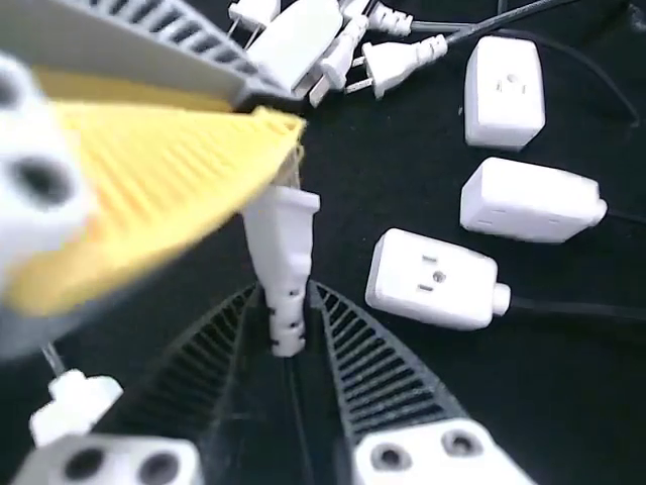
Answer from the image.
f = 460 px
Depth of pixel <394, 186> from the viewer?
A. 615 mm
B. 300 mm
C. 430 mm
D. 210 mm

D. 210 mm

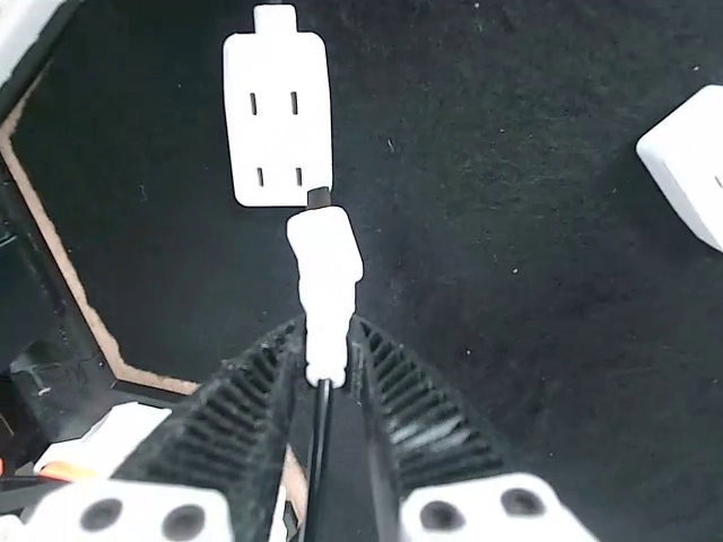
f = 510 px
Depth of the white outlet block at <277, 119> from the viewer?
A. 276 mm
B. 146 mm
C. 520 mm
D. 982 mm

B. 146 mm

